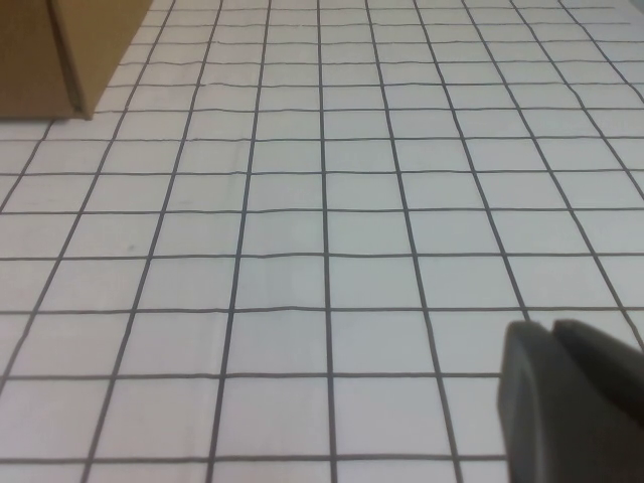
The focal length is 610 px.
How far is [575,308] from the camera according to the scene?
0.288 m

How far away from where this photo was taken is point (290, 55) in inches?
19.53

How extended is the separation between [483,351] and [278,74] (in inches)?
11.40

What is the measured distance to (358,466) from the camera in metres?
0.232

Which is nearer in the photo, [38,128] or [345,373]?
[345,373]

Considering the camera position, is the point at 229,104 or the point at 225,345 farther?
the point at 229,104

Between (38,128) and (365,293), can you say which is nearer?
(365,293)

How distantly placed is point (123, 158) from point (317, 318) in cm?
18.6

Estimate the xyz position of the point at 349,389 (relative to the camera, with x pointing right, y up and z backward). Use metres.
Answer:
(0.015, -0.060, -0.258)

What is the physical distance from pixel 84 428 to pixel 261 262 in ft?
0.380

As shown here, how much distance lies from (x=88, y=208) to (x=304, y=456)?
0.203 metres

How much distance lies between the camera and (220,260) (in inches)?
12.56

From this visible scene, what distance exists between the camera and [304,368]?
26.6 cm

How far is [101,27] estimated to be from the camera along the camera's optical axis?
42.8 cm

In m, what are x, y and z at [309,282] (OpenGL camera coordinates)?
(-0.002, -0.017, -0.305)

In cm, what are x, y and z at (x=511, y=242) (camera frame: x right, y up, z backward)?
(10.5, 0.3, -32.3)

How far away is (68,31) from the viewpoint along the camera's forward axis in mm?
374

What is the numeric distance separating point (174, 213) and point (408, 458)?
0.192 m

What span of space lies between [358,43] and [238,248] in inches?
10.35

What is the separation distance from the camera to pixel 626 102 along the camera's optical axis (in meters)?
0.425

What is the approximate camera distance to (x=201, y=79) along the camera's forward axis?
18.52 inches
